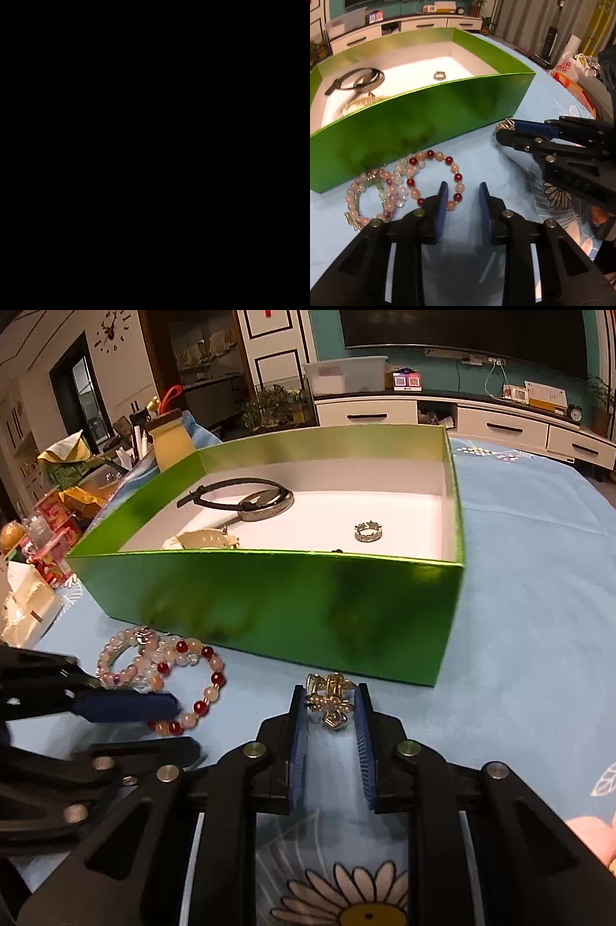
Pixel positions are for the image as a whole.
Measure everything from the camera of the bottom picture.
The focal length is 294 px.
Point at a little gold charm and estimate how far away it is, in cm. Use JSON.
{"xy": [332, 707], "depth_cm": 12.7}
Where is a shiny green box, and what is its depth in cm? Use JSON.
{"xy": [290, 605], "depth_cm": 11.4}
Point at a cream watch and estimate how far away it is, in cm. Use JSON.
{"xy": [204, 541], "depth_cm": 22.8}
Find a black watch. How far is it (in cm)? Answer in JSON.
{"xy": [252, 500], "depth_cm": 28.4}
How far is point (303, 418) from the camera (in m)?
1.583
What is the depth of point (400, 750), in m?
0.076
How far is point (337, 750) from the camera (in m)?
0.121
